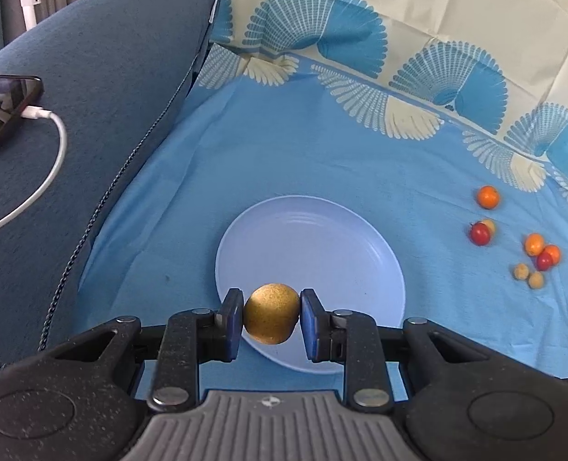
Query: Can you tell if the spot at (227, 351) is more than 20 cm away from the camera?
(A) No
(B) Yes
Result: A
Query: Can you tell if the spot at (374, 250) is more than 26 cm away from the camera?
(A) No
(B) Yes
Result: B
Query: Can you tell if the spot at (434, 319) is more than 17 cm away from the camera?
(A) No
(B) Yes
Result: B
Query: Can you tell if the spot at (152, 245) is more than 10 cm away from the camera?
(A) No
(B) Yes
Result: B
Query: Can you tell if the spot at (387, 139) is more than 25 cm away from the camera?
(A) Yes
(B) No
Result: A
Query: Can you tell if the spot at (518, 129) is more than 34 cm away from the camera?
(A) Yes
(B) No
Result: A
